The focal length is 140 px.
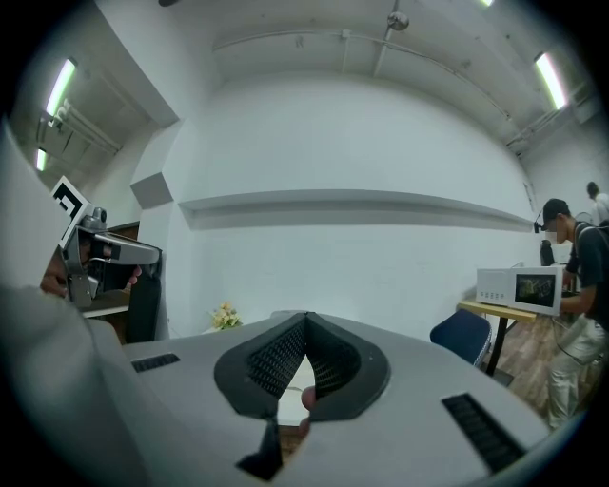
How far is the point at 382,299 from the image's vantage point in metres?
0.776

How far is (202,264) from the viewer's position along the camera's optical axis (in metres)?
0.832

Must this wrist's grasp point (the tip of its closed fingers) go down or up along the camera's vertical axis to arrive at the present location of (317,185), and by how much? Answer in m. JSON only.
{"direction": "up", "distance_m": 0.352}

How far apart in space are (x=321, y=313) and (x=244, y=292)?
472mm

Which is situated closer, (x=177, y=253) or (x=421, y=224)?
(x=177, y=253)

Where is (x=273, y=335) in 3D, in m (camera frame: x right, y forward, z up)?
(-0.019, 0.076, -0.055)

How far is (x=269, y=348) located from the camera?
0.069 meters

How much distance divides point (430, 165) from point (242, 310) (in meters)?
1.559

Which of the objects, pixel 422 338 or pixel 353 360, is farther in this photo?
pixel 422 338

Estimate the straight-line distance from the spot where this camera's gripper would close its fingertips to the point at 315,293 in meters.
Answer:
0.728

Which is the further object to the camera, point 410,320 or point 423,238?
point 423,238

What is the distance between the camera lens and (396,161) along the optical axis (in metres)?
0.733

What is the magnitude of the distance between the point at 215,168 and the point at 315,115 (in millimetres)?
758

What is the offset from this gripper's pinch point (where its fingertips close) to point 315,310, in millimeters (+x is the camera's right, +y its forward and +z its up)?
(63, 672, -332)

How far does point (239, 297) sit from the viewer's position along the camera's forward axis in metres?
0.798

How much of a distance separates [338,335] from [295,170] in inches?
31.41

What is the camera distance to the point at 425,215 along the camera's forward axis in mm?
841

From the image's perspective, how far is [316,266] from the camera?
2.673ft

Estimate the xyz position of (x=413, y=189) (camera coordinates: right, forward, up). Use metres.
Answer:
(0.636, 0.704, 0.317)

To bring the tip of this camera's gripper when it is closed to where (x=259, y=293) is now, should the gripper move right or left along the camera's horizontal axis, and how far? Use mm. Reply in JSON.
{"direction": "left", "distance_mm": 266}

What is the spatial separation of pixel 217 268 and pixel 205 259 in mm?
119

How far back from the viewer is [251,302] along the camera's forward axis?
792 millimetres

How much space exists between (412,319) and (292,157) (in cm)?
125.0

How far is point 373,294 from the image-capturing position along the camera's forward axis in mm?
782

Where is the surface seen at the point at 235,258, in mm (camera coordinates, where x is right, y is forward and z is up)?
(-433, 833, -91)
